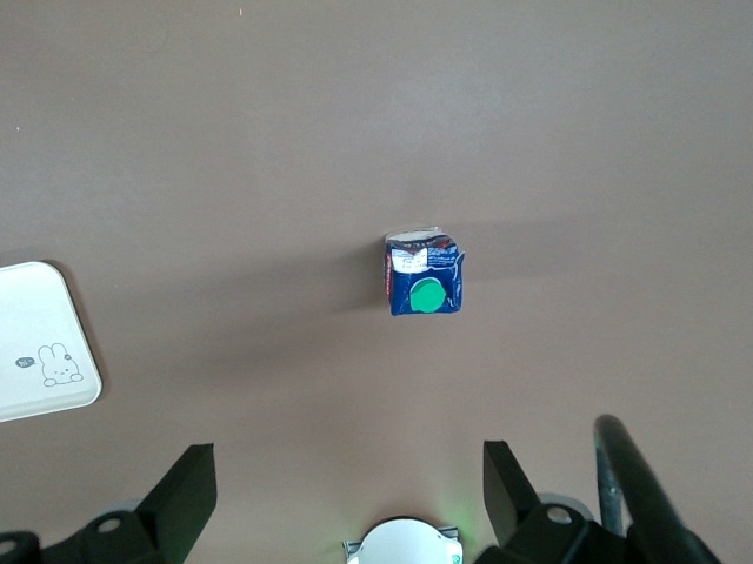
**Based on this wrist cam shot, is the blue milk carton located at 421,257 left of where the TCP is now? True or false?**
false

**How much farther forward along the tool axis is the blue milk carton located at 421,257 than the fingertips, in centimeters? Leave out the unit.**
26.7

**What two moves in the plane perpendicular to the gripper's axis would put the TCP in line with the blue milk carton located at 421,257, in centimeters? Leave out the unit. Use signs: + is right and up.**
(5.3, 5.3)

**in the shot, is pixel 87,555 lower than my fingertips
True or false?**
true

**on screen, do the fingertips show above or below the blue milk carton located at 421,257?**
below

